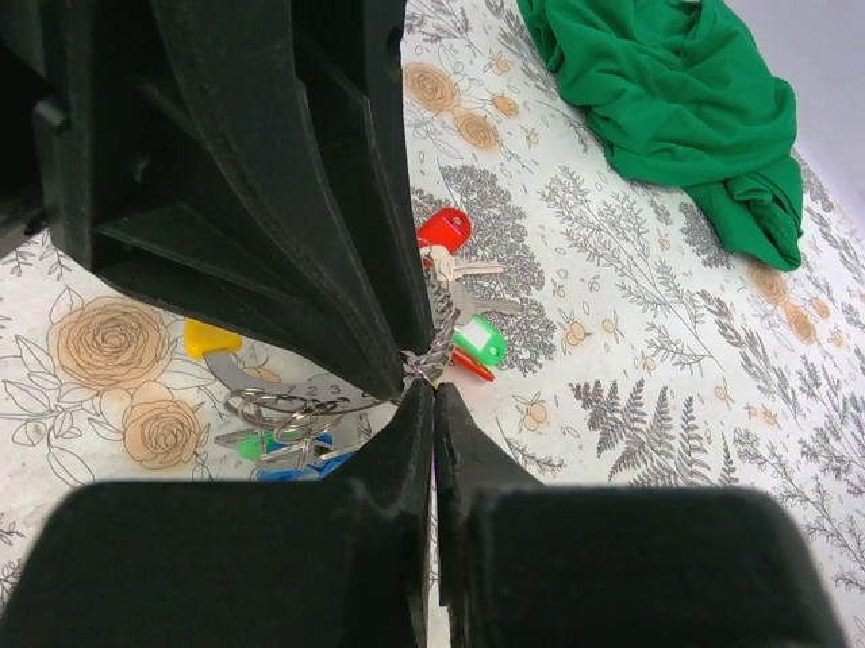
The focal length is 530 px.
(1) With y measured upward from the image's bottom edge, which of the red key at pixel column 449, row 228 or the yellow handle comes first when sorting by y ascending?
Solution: the yellow handle
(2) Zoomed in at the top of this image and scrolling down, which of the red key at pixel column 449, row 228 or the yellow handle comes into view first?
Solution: the red key
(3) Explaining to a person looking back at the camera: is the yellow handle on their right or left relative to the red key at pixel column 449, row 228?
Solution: right
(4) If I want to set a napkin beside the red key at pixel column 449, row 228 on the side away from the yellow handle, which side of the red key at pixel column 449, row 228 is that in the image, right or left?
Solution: right
